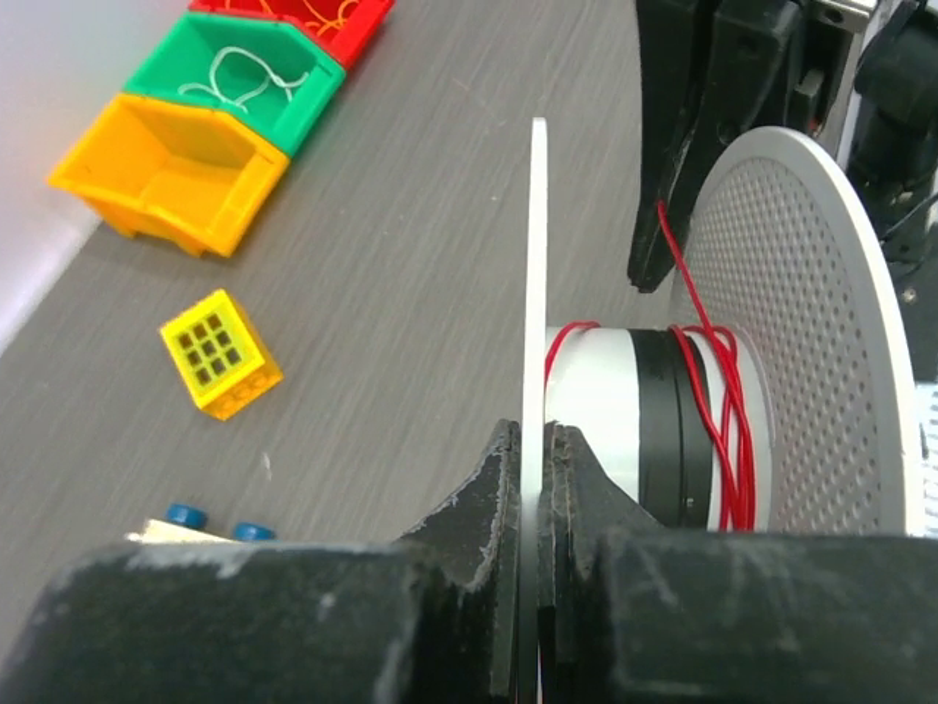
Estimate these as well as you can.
Question: Find the true width of the yellow brick near x=222, y=358.
A. 324 millimeters B. 69 millimeters C. 150 millimeters D. 703 millimeters
Answer: B

Question: What is the true 3D distance from the yellow brick near x=222, y=358 to the white perforated spool near x=783, y=250?
A. 500 millimeters B. 111 millimeters C. 236 millimeters
Answer: A

Question: Can you see whether the yellow brick near x=222, y=358 or the white perforated spool near x=783, y=250 is farther from the camera?
A. the white perforated spool B. the yellow brick
Answer: B

